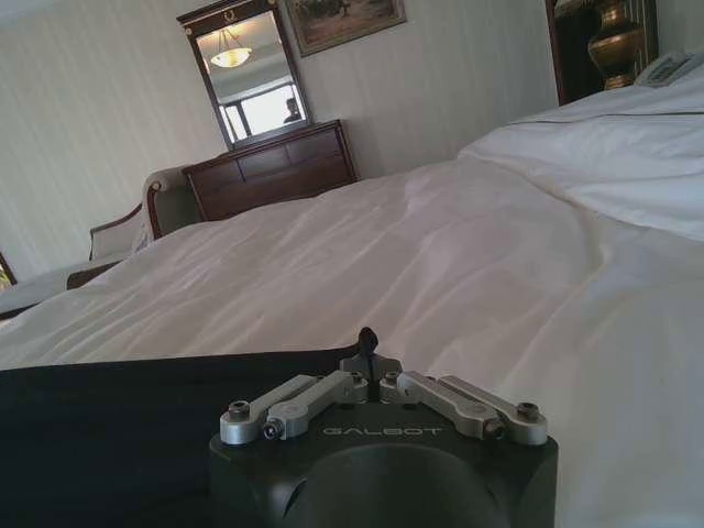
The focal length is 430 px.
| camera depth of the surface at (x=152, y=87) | 3.3 m |
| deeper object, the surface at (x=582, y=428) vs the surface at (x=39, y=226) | the surface at (x=39, y=226) |
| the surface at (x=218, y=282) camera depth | 0.7 m |
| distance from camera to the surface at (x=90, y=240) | 3.7 m |
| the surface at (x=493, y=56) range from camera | 3.1 m |
